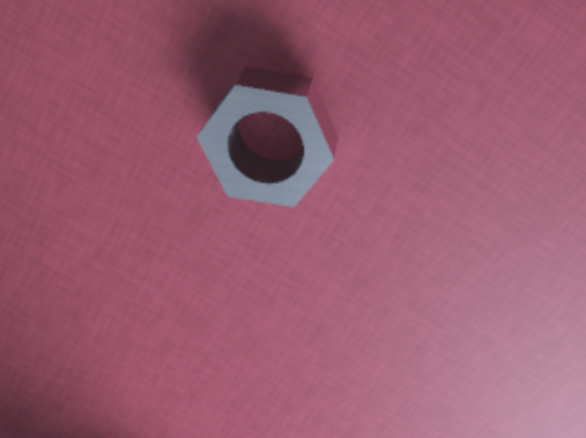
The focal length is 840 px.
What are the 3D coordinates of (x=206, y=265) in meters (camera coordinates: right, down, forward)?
(-0.032, 0.018, 0.325)

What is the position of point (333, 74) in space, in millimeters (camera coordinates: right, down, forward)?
(14, -48, 286)

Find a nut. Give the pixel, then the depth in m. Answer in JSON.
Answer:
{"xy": [256, 168], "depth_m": 0.293}

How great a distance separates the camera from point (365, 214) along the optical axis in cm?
30.8

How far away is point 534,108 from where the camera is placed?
0.282m

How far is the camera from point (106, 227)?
12.72 inches

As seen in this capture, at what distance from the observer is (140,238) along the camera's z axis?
32.4 centimetres

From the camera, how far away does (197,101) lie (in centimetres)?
29.7

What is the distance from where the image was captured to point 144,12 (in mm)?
285

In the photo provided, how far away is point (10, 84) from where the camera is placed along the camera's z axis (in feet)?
0.992

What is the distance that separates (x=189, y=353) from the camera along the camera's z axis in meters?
0.345
